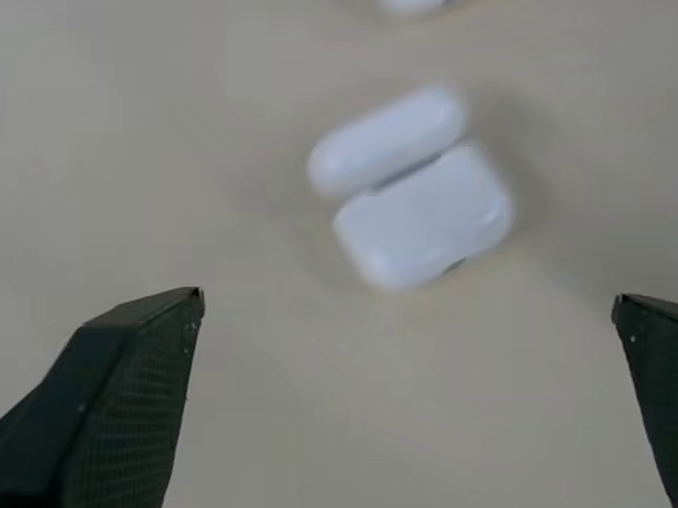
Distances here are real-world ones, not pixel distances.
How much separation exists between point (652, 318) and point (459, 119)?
13.6cm

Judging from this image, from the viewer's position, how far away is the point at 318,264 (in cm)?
19.7

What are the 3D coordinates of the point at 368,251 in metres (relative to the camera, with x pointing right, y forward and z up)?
(0.009, 0.192, 0.001)

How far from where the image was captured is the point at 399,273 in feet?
0.62

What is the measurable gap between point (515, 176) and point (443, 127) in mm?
31

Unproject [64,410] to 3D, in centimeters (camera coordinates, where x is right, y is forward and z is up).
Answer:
(-2.8, 6.3, -1.6)

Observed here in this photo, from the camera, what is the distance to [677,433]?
8.0cm

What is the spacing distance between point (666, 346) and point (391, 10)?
19.6 cm

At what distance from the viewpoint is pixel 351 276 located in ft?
0.64

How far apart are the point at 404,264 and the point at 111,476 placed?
0.431 ft

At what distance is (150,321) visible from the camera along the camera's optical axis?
3.15 inches

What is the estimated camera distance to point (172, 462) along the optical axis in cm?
8.7

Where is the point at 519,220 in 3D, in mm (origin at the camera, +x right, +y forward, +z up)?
(57, 190, 11)

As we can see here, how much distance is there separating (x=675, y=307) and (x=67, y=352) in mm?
83

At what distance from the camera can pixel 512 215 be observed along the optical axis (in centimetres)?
19.1

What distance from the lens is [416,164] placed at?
8.20 inches

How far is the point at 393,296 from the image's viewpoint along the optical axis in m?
0.19
